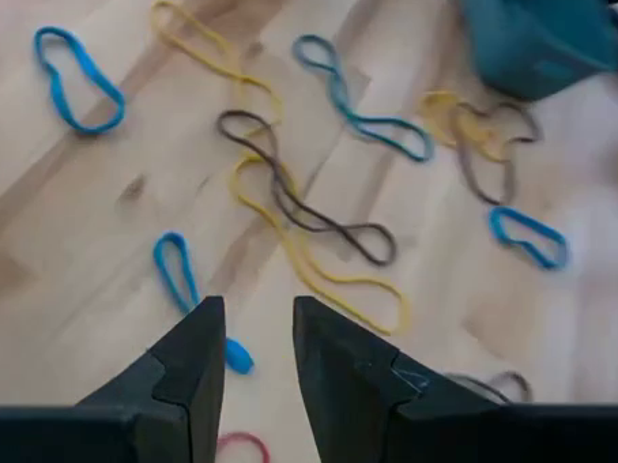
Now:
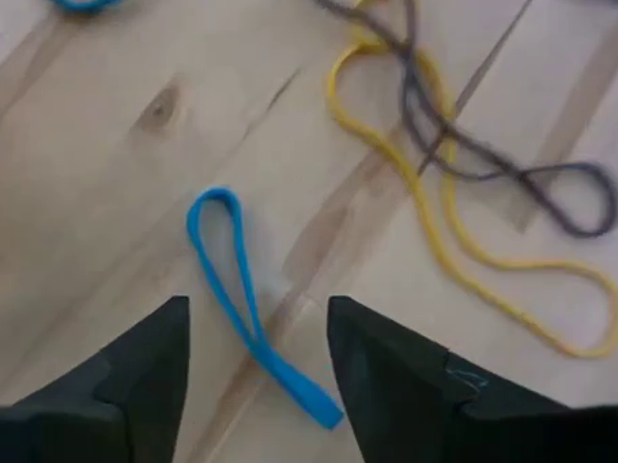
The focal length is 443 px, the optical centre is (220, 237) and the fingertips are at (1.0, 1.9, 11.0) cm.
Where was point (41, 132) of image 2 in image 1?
[62, 201]
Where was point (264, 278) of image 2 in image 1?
[202, 287]
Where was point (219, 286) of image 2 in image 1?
[175, 292]
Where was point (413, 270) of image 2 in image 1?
[287, 283]
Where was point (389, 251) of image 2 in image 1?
[273, 272]
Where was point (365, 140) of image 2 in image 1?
[254, 210]
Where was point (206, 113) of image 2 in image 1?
[162, 192]
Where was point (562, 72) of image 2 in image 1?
[358, 177]
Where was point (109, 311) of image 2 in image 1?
[105, 308]
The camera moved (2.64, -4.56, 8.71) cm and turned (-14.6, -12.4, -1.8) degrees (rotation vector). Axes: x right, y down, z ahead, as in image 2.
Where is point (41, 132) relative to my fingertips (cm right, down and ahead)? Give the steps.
In image 1: (62, 201)
Lens distortion: small
Corrected for the turn = (62, 201) rotated by (14.6, 12.4, 1.8) degrees = (162, 83)
Parallax in x = 162 - 41 = 121 px
Pixels from centre = 162 - 220 = -58 px
Depth = (focal length * move right - pixels from centre * move ahead) / parallax = (443 * 2.64 - (-58) * 8.71) / 121 = (1169.52 - (-505.18)) / 121 = 1674.7 / 121 = 13.8 cm
Right of the camera = (x - centre x) * depth / focal length = (41 - 220) * 13.8 / 443 = -5.6 cm
Down from the camera = (y - centre y) * depth / focal length = (132 - 237) * 13.8 / 443 = -3.3 cm
From the fingertips = (right, down, depth) - fingertips = (-5.6, -3.3, 13.8) - (1.0, 1.9, 11.0) = (-6.6, -5.2, 2.8) cm
Would the fingertips close on that exact spot? no
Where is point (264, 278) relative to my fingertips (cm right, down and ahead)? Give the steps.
In image 1: (202, 287)
Lens distortion: small
Corrected for the turn = (202, 287) rotated by (14.6, 12.4, 1.8) degrees = (300, 174)
Parallax in y = 174 - 278 = -104 px
Pixels from centre = 174 - 237 = -63 px
Depth = (focal length * move down - pixels from centre * move ahead) / parallax = (443 * (-4.56) - (-63) * 8.71) / (-104) = (-2020.08 - (-548.73)) / (-104) = -1471.35 / (-104) = 14.1 cm
Right of the camera = (x - centre x) * depth / focal length = (264 - 220) * 14.1 / 443 = 1.4 cm
Down from the camera = (y - centre y) * depth / focal length = (278 - 237) * 14.1 / 443 = 1.3 cm
From the fingertips = (right, down, depth) - fingertips = (1.4, 1.3, 14.1) - (1.0, 1.9, 11.0) = (0.4, -0.6, 3.1) cm
Would the fingertips close on that exact spot? no
